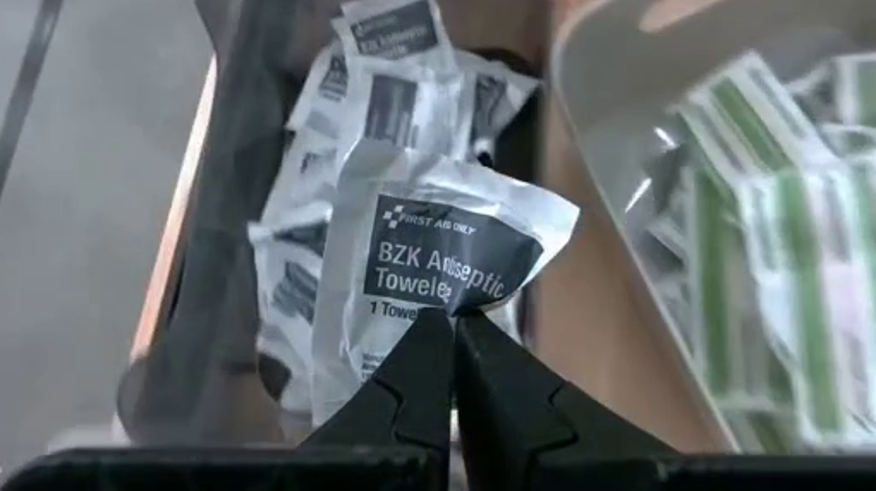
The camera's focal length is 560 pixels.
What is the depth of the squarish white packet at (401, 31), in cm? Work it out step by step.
Real size ≈ 4.3 cm
Edges: (344, 51), (440, 19)
Size in the image = √((440 − 344)² + (51 − 19)²) = 101 px
Depth = focal length × real size ÷ size in the image = 560 × 4.3 ÷ 101 = 23.8 cm
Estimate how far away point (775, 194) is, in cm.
17.6
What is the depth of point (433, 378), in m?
0.07
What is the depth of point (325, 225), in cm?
23.3
